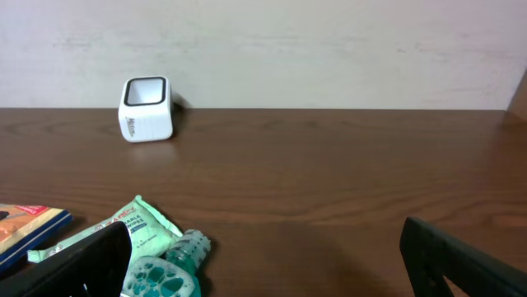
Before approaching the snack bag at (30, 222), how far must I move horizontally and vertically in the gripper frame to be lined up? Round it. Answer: Move 24 centimetres to the left and 11 centimetres down.
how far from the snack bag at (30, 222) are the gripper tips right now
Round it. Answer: Estimated at 29 centimetres.
